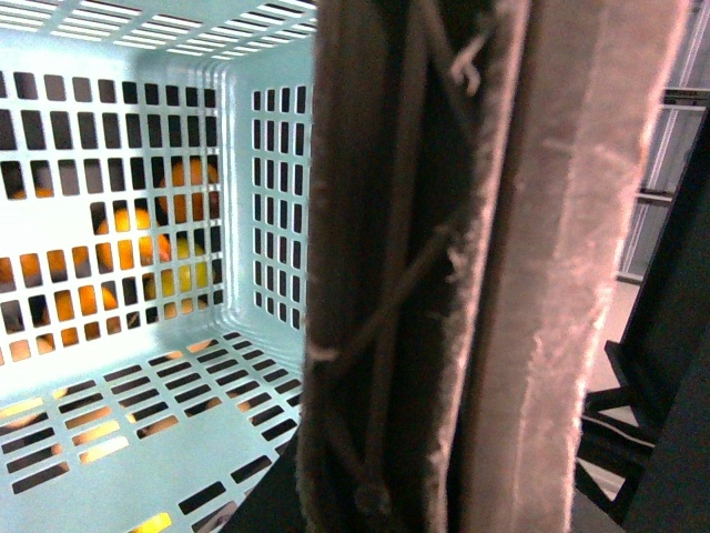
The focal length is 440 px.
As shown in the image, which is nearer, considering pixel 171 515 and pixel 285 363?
pixel 171 515

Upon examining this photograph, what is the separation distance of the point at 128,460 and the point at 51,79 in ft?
0.73

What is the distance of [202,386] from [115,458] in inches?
2.73

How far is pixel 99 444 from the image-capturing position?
258 millimetres

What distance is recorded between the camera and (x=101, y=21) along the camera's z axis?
21.5 centimetres

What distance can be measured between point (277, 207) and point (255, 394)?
0.442 ft

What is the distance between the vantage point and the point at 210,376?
1.036 ft

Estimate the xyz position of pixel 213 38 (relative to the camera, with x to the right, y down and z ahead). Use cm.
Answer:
(-8.0, -13.3, 24.9)

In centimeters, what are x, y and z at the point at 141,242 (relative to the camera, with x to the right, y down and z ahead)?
(-15.2, -2.2, 31.4)

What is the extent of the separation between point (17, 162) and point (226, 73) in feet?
0.48

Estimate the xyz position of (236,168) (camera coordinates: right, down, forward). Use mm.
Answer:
(-91, -81, 342)

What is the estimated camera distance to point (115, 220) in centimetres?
29.8

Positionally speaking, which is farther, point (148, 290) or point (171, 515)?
point (148, 290)

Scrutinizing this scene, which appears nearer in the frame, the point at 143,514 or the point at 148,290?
the point at 143,514

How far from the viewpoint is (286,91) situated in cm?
29.6

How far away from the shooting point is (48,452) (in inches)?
10.04

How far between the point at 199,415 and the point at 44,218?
0.15 metres

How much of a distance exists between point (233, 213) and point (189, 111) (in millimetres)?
82

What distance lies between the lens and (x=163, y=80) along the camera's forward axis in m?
0.30

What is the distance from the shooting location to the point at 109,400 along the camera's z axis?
29.0cm

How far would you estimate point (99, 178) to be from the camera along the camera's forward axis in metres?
0.28
